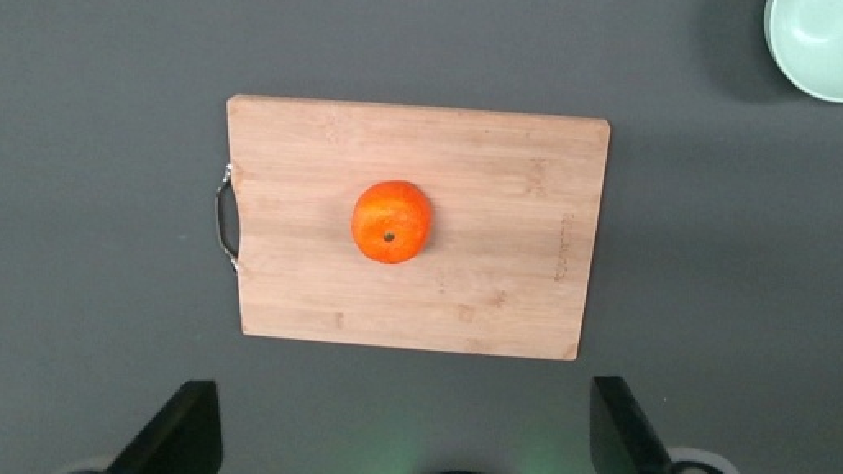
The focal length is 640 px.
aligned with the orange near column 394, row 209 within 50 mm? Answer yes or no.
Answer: Yes
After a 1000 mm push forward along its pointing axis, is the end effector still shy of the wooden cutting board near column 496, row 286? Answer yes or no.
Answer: No
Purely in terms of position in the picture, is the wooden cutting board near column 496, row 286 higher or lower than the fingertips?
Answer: Higher
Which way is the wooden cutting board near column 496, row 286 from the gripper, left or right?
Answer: right
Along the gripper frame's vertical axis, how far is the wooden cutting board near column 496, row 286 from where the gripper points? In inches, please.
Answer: down 3.0
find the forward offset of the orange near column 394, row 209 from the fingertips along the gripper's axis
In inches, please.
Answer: 14.1
